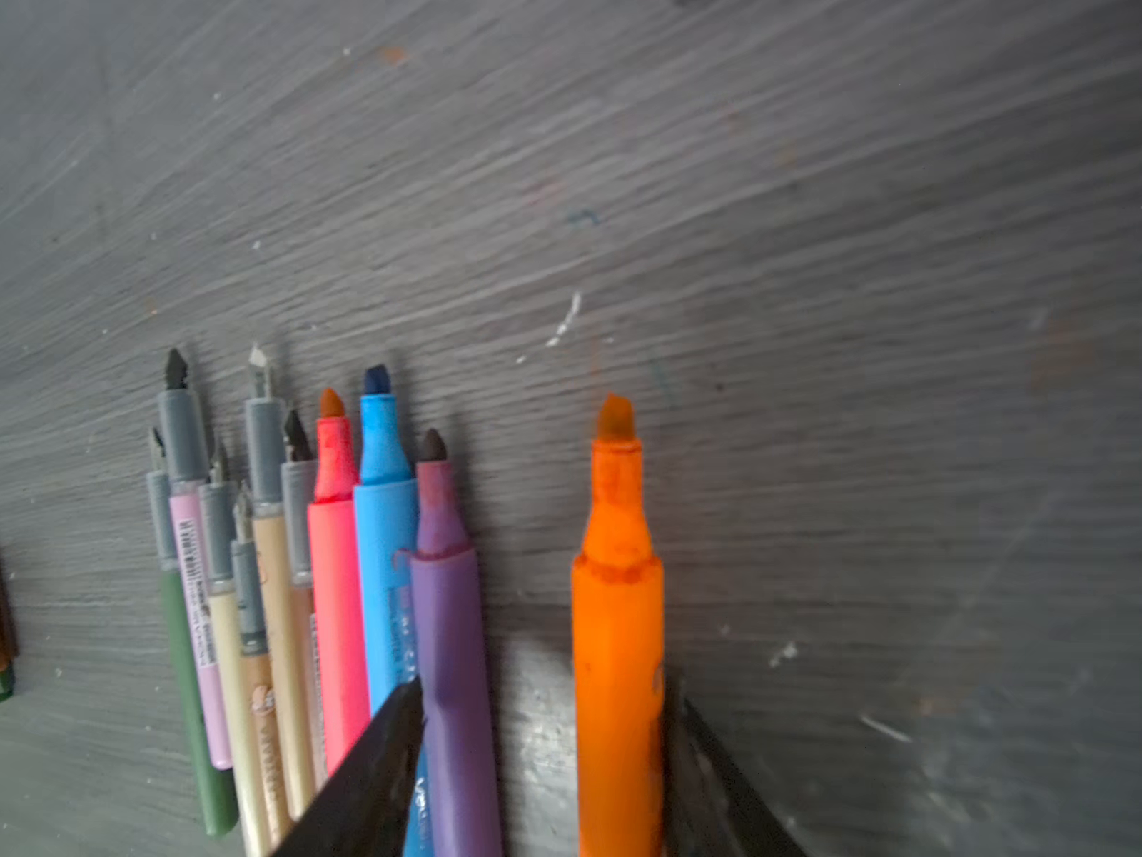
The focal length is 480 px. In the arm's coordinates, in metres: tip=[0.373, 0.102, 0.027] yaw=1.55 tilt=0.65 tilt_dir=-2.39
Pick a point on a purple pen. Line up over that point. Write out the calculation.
Purple pen: at (451, 650)
Spot straight below the gripper: (564, 676)
Offset right in the image ≈ -0.021 m
Offset up in the image ≈ 0.006 m
Image right, in the arm's axes = (cos(yaw), sin(yaw)) = (cos(1.55), sin(1.55)) = (0.021, 1.000)
Image up, in the arm's axes = (-sin(yaw), cos(yaw)) = (-1.000, 0.021)
Move = offset right × image right + offset up × image up = -0.021 × (0.021, 1.000) + 0.006 × (-1.000, 0.021) = (-0.006, -0.021) m
Target = tip + move = (0.373, 0.102) + (-0.006, -0.021) = (0.367, 0.081) m
Length of the move = √((-0.006)² + (-0.021)²) = 0.022 m
Lined up already (within 0.02 m)? 0.022 ≥ 0.02, so no
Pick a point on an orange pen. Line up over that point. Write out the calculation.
Orange pen: at (618, 569)
Spot straight below the gripper: (564, 676)
Offset right in the image ≈ 0.020 m
Offset up in the image ≈ 0.030 m
Image right, in the arm's axes = (cos(yaw), sin(yaw)) = (cos(1.55), sin(1.55)) = (0.021, 1.000)
Image up, in the arm's axes = (-sin(yaw), cos(yaw)) = (-1.000, 0.021)
Move = offset right × image right + offset up × image up = 0.020 × (0.021, 1.000) + 0.030 × (-1.000, 0.021) = (-0.030, 0.021) m
Target = tip + move = (0.373, 0.102) + (-0.030, 0.021) = (0.343, 0.123) m
Length of the move = √((-0.030)² + 0.021²) = 0.037 m
Lined up already (within 0.02 m)? 0.037 ≥ 0.02, so no
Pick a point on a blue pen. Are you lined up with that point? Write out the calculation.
Blue pen: at (385, 492)
Spot straight below the gripper: (564, 676)
Offset right in the image ≈ -0.038 m
Offset up in the image ≈ 0.037 m
Image right, in the arm's axes = (cos(yaw), sin(yaw)) = (cos(1.55), sin(1.55)) = (0.021, 1.000)
Image up, in the arm's axes = (-sin(yaw), cos(yaw)) = (-1.000, 0.021)
Move = offset right × image right + offset up × image up = -0.038 × (0.021, 1.000) + 0.037 × (-1.000, 0.021) = (-0.038, -0.037) m
Target = tip + move = (0.373, 0.102) + (-0.038, -0.037) = (0.335, 0.065) m
Length of the move = √((-0.038)² + (-0.037)²) = 0.053 m
Lined up (within 0.02 m)? 0.053 ≥ 0.02, so no
